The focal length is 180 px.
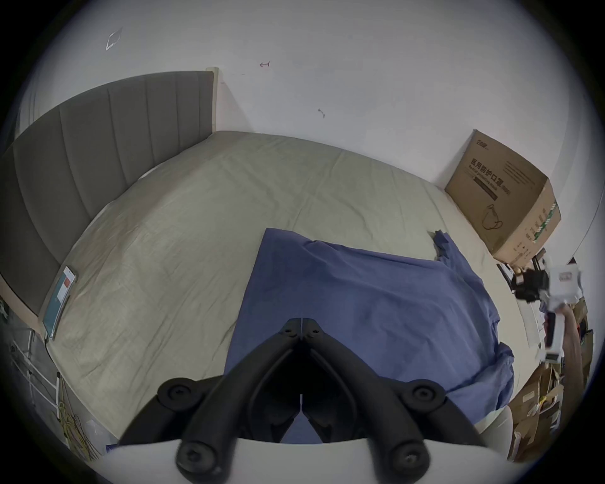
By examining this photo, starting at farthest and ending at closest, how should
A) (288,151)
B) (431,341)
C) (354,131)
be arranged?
1. (354,131)
2. (288,151)
3. (431,341)

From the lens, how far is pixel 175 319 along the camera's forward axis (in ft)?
0.633

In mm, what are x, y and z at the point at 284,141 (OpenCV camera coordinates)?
(-87, -478, 760)

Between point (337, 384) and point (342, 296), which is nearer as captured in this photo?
point (337, 384)

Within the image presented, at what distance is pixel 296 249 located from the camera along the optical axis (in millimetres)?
315

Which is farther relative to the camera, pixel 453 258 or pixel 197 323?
pixel 453 258

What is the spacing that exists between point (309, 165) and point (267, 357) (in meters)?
0.620

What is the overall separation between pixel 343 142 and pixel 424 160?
50.7 cm

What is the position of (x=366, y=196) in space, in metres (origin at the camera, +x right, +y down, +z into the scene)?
(0.196, -0.143, 0.518)

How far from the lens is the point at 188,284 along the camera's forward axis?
0.765ft

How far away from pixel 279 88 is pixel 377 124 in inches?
21.10

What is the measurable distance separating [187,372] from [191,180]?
0.463 meters

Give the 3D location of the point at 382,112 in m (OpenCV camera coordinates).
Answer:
(0.407, -0.666, 0.702)

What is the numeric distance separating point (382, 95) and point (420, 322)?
97.3 centimetres

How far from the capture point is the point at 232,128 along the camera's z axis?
82.6 centimetres

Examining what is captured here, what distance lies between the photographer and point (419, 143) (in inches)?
30.42

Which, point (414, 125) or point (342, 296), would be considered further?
point (414, 125)

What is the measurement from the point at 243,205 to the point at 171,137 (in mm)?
509

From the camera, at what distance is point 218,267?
0.265 meters

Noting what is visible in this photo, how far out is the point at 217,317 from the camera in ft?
0.696

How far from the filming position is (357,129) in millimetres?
790

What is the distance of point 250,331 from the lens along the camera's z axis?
21.0 centimetres

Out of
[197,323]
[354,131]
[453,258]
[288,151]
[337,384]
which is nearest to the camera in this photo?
[337,384]
